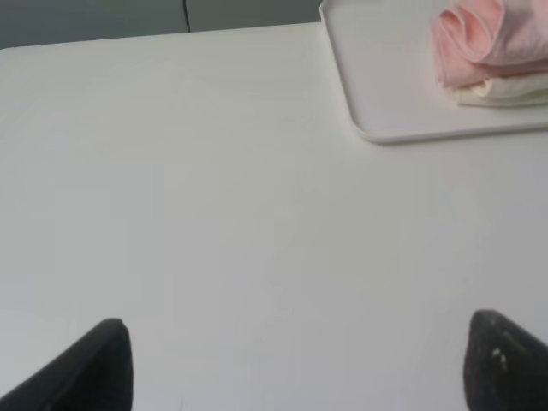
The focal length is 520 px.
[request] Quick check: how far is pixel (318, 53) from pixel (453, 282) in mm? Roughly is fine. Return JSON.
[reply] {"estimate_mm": 325}
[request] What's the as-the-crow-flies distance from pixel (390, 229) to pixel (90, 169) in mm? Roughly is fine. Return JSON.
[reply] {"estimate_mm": 292}
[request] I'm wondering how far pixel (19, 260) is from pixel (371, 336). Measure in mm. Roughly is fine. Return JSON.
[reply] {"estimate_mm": 299}
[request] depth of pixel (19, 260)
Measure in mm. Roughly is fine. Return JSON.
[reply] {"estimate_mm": 447}
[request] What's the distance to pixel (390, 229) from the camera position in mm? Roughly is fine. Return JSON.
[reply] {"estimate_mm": 464}
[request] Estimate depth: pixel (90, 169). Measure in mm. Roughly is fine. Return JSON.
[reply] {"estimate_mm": 511}
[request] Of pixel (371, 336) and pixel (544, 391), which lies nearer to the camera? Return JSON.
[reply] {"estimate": "pixel (544, 391)"}
